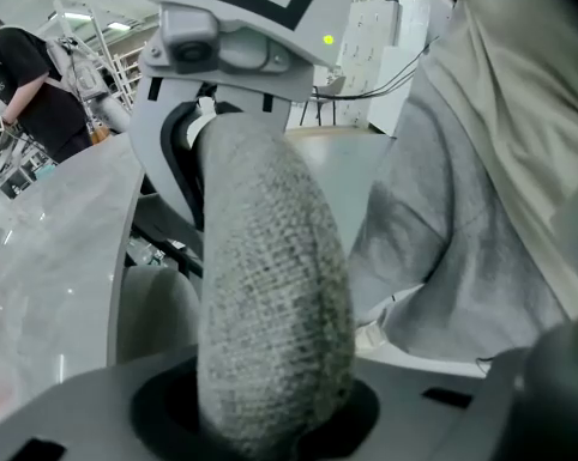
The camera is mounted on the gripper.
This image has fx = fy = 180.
> Camera distance of pixel (301, 147) in m?
It's 1.72 m away.
> Give the depth of pixel (389, 123) relative to the camera. Report lengths in m.
1.94 m or so.
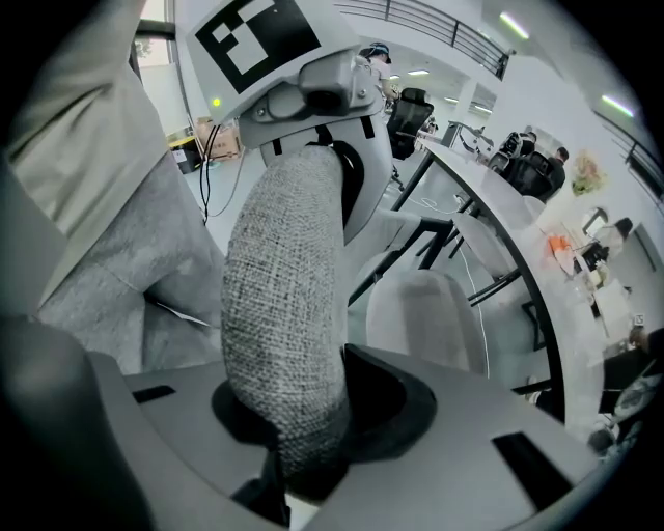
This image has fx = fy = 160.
> Camera distance of pixel (457, 146) in m?
It's 2.31 m away.
> Give the depth of pixel (213, 151) relative to the camera. Report lengths in m.
1.86 m or so.
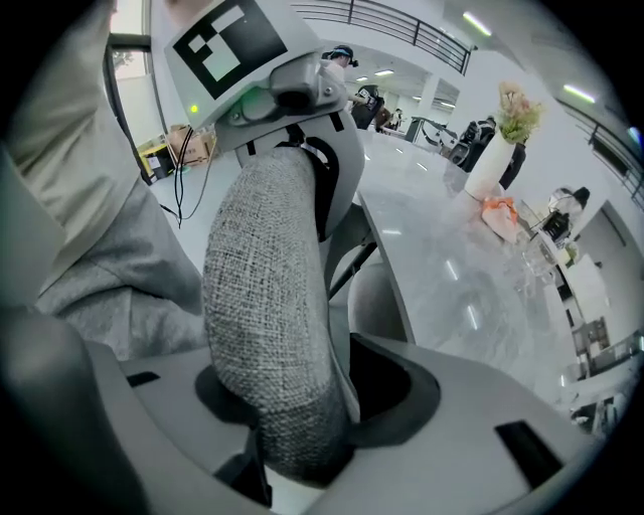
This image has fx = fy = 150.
> Camera distance of pixel (435, 145) in m?
It's 2.47 m away.
